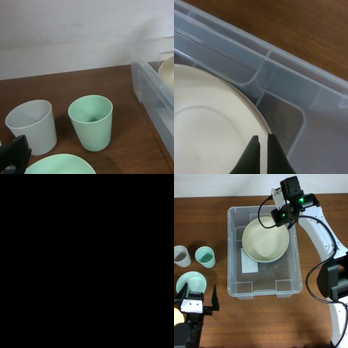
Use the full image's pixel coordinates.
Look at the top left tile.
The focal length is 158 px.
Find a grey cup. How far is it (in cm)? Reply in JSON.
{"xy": [31, 126], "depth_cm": 24.4}
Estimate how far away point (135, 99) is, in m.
0.42
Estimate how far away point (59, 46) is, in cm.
57.9
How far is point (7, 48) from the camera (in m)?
0.57
